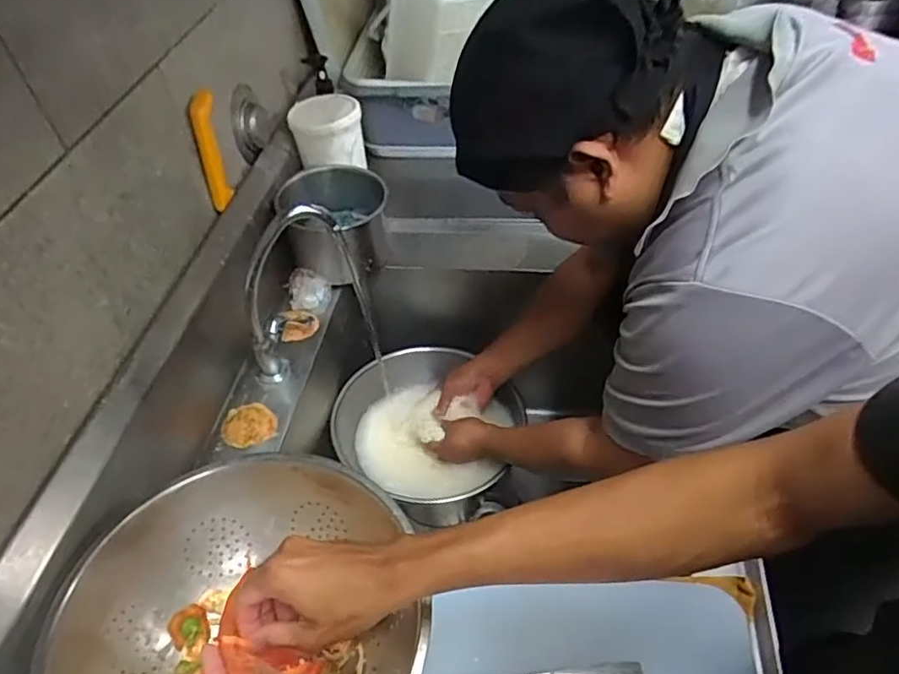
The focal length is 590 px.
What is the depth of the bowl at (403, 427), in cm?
99.0
